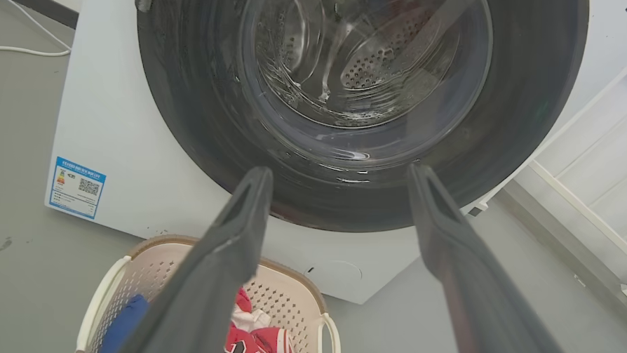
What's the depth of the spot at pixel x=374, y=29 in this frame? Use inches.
Around 16.9 in.
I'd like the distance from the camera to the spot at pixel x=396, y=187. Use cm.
Around 48.9 cm.
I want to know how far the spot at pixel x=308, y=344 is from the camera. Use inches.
Around 21.4 in.
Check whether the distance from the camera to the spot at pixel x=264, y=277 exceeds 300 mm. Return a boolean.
True
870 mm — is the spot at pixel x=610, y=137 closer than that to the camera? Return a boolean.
False
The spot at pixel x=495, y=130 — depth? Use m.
Around 0.420 m.
